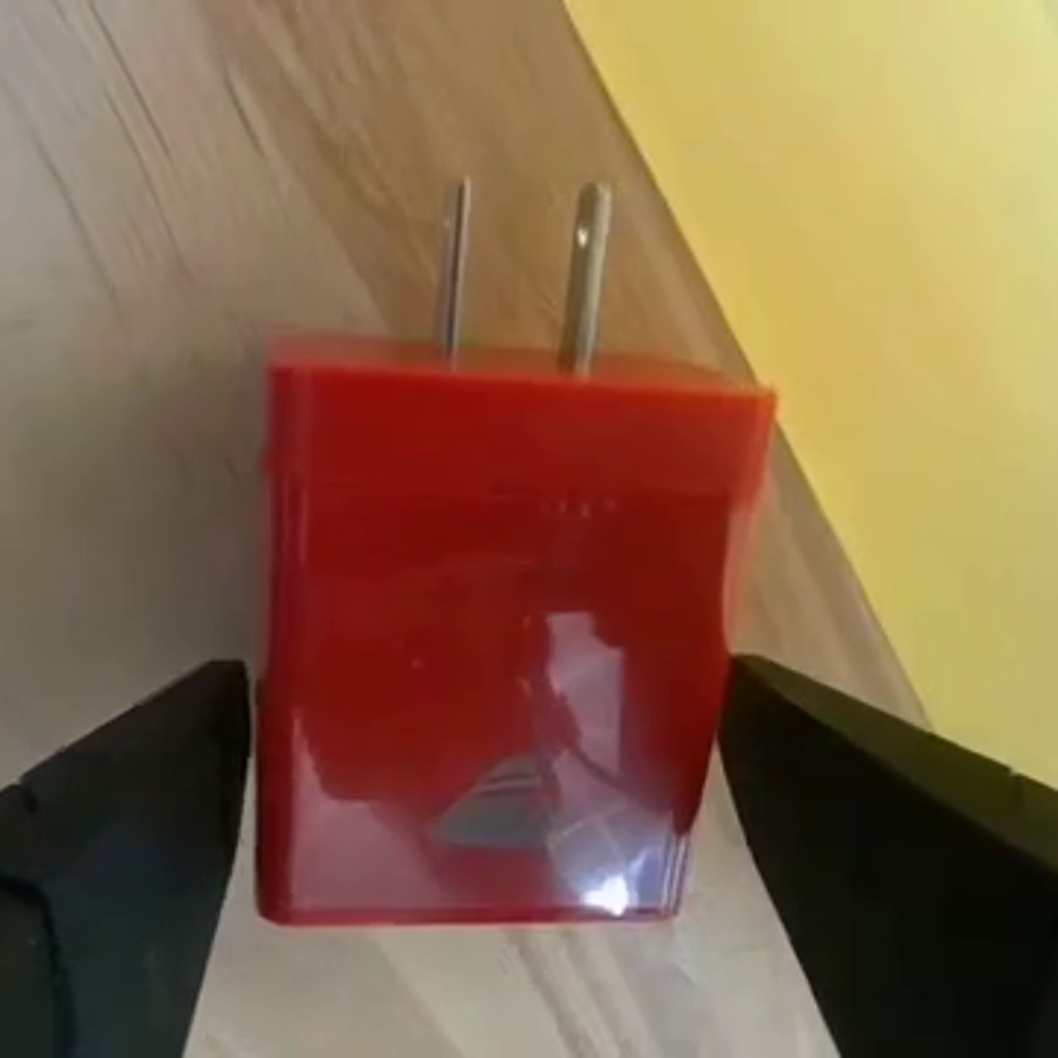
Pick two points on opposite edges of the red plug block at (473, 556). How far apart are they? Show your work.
Actual span ≈ 4.1 cm
Endpoints: (268, 549), (735, 565)
Span in pixels = √((735 - 268)² + (565 - 549)²) = 467 px
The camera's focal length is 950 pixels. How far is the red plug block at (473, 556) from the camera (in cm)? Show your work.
Depth = focal length · actual span / span in pixels = 950 · 4.1 / 467 = 8.3 cm
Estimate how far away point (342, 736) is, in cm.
8.5
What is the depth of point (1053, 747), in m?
0.132
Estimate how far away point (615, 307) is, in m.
0.107
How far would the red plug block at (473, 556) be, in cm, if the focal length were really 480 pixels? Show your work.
Depth = focal length · actual span / span in pixels = 480 · 4.1 / 467 = 4.2 cm
